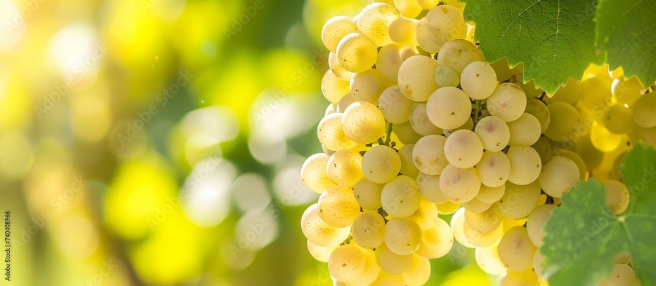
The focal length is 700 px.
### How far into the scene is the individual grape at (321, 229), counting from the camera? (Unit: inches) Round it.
approx. 9in

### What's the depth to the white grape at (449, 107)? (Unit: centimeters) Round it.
approx. 21cm

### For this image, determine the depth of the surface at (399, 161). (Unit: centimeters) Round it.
approx. 23cm

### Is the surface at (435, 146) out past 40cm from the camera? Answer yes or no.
no

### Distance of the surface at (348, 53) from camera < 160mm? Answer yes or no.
no

